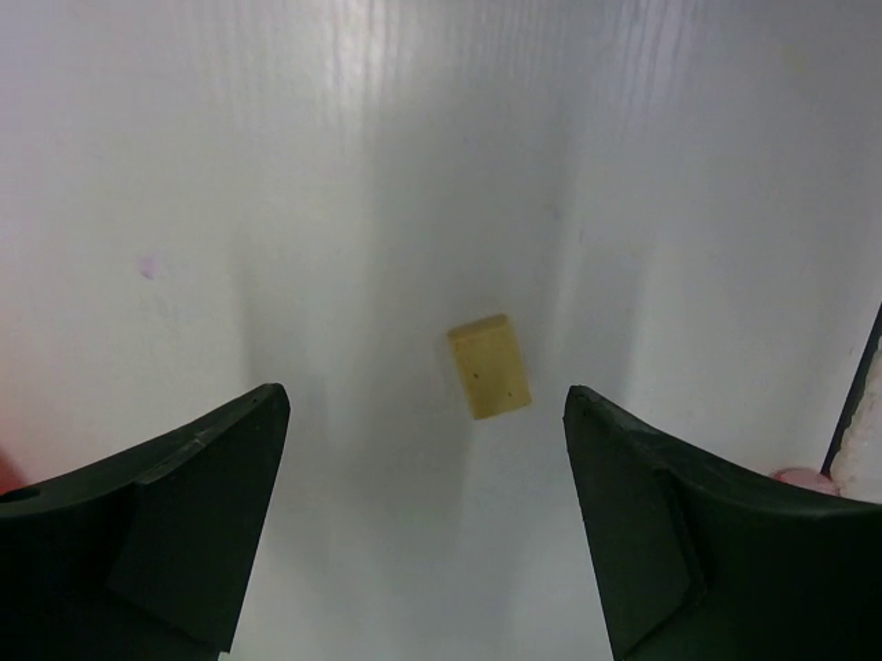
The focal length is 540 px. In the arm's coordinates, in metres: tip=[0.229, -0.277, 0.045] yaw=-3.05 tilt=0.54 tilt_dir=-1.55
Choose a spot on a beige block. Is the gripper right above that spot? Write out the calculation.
Beige block: at (485, 344)
Where the gripper would land: (423, 339)
Error right in the image: about 0.022 m
Error up in the image: about 0.000 m
Image right, in the arm's axes = (cos(yaw), sin(yaw)) = (cos(-3.05), sin(-3.05)) = (-0.996, -0.091)
Image up, in the arm's axes = (-sin(yaw), cos(yaw)) = (0.091, -0.996)
Move = error right * image right + error up * image up = 0.022 * (-0.996, -0.091) + 0.000 * (0.091, -0.996) = (-0.022, -0.002) m
Target = tip + move = (0.229, -0.277) + (-0.022, -0.002) = (0.207, -0.279) m
Length of the move = sqrt((-0.022)^2 + (-0.002)^2) = 0.022 m
Lined up (within 0.02 m)? 0.022 >= 0.02, so no
